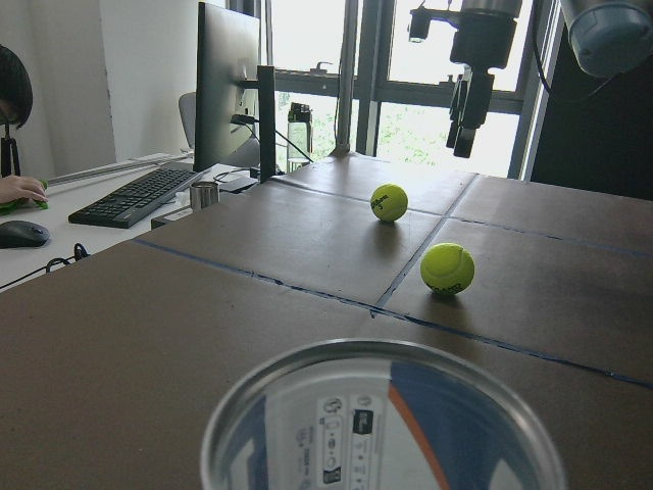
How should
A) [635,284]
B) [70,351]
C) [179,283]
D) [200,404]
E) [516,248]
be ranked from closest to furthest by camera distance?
[200,404] < [70,351] < [179,283] < [635,284] < [516,248]

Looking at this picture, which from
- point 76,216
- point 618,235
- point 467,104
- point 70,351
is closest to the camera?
point 70,351

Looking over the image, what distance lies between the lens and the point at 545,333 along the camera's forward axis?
55.2cm

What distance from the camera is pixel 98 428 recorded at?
38.0cm

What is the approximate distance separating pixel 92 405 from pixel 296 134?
1052mm

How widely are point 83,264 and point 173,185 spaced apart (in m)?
0.672

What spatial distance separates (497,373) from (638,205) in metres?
0.828

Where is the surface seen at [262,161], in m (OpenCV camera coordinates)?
(-0.161, -0.215, 1.195)

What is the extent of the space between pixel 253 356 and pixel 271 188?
1.957 feet

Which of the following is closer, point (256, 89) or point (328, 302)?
point (328, 302)

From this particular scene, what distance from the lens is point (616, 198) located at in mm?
1112

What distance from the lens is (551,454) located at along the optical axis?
1.246 ft

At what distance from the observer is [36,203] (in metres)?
1.092

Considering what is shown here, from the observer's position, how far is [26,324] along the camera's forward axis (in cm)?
50.6

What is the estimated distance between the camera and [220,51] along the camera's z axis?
97.7 cm

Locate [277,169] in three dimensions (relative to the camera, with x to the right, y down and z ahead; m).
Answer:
(-0.127, -0.197, 1.216)

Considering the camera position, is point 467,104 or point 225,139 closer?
point 467,104

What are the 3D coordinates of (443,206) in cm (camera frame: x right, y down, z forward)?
(24.0, -8.3, 97.5)

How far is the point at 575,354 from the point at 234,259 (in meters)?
0.449

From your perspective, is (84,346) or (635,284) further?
(635,284)

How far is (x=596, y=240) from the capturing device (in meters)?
0.846

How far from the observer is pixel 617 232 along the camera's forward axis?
0.893 m

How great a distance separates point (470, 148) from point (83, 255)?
22.92 inches
